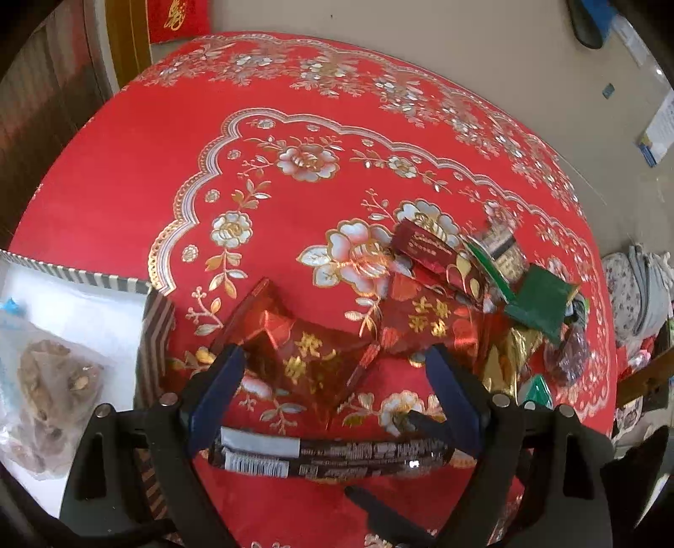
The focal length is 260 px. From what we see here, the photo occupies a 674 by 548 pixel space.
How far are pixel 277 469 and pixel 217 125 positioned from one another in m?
0.256

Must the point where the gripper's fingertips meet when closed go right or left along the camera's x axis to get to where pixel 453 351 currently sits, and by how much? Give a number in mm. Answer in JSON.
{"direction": "right", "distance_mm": 70}

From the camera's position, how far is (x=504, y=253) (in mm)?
173

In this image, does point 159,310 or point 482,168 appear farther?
point 482,168

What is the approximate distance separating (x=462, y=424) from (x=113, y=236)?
22.1 cm

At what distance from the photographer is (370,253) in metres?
0.168

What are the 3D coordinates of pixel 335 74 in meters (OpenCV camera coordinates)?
(0.002, -0.261, 0.258)

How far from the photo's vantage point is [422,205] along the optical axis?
0.198 m

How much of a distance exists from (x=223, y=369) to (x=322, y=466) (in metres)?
0.073

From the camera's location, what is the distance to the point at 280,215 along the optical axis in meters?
0.164

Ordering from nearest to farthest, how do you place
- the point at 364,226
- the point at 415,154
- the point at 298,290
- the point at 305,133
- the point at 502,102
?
the point at 298,290, the point at 364,226, the point at 305,133, the point at 415,154, the point at 502,102

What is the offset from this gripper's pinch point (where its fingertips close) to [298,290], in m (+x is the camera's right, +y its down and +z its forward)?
(-0.020, -0.028, 0.018)

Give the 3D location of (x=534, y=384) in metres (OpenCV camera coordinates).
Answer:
(0.154, 0.081, 0.141)

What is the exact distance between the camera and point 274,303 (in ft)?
0.407

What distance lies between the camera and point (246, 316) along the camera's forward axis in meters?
0.123

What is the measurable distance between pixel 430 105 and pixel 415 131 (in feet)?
0.313

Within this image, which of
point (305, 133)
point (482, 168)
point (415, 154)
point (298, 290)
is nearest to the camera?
point (298, 290)

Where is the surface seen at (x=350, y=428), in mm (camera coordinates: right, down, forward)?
(9, 83, 127)

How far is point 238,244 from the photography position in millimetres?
150

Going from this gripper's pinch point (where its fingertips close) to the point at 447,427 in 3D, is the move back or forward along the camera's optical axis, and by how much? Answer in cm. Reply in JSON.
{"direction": "back", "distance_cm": 2.1}

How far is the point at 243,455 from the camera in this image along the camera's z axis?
10.1cm

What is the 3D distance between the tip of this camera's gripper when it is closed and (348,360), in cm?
1.6

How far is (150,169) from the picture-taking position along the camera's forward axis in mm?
155

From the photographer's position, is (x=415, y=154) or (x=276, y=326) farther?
(x=415, y=154)

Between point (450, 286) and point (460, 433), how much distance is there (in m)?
0.111

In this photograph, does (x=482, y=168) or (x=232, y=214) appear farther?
(x=482, y=168)

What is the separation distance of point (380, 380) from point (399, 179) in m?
0.158
